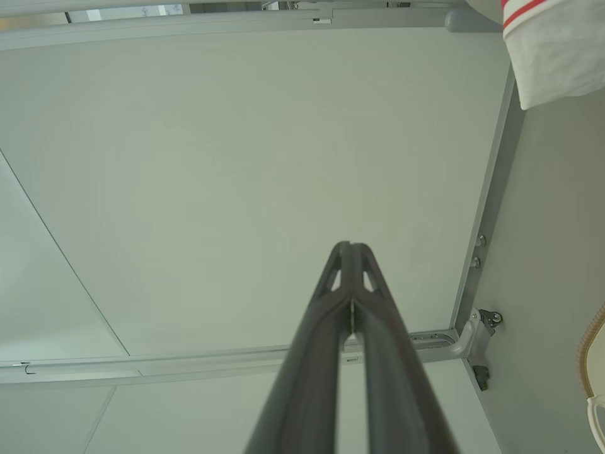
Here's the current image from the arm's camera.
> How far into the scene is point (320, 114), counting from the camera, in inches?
around 27.6 in
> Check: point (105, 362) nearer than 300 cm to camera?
yes
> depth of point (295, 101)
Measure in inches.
around 27.2 in
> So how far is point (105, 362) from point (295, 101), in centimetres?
around 111.5 cm
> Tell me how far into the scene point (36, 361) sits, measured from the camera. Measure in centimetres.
around 118.2 cm
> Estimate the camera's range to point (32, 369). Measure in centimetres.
around 116.6 cm
